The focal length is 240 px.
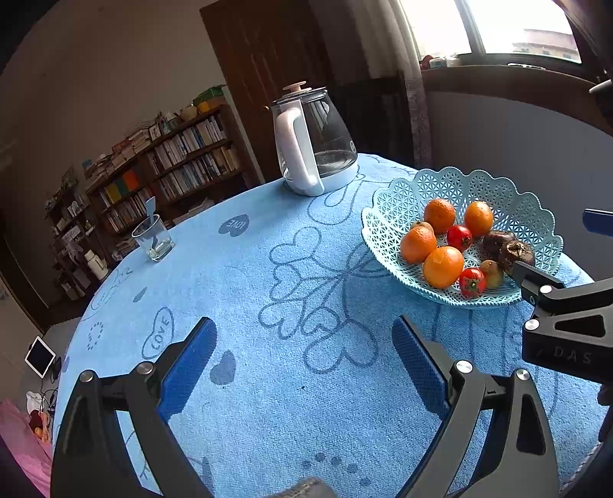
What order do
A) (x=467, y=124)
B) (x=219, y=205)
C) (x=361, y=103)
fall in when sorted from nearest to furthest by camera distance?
(x=219, y=205)
(x=467, y=124)
(x=361, y=103)

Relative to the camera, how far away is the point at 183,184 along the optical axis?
1.713 m

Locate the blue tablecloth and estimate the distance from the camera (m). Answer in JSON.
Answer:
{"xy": [268, 402], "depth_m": 0.162}

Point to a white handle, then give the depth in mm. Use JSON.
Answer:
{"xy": [294, 143], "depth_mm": 315}

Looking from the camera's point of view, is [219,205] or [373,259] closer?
[373,259]

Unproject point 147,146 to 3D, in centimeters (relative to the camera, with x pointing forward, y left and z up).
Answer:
(142.6, 124.1, 83.8)

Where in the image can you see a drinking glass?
(152, 237)

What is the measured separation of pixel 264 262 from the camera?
303mm

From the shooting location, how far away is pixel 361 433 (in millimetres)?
124

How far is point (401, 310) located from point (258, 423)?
0.155 meters

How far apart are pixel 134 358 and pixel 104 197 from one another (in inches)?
92.27

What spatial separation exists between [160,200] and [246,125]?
0.974m

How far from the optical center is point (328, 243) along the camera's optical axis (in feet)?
0.963

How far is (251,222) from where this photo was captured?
0.408 meters

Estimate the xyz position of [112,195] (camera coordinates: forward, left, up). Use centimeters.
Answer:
(165.5, 184.1, 54.4)

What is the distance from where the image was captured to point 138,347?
0.240 meters

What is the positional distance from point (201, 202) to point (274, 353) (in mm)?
1939

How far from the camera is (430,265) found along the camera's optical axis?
18.8cm

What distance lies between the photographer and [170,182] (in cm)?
168.7

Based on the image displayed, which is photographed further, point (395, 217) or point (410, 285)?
point (395, 217)
